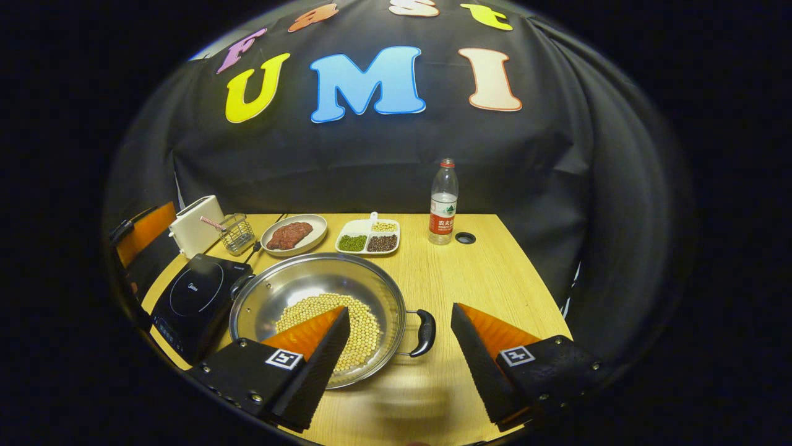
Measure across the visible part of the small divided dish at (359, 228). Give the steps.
Actual size ≈ 16.4 cm
Opposite edges: (340, 233), (400, 233)
Size in pixels = 400 - 340 = 60 px
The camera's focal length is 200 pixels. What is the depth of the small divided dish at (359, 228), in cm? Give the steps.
Distance from the camera = focal length × actual size / size in pixels = 200 × 16.4 / 60 = 54.7 cm
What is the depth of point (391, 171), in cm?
58.3
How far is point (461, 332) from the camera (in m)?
0.115
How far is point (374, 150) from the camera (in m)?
0.551
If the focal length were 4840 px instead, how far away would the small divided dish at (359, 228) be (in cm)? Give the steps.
Distance from the camera = focal length × actual size / size in pixels = 4840 × 16.4 / 60 = 1322.9 cm
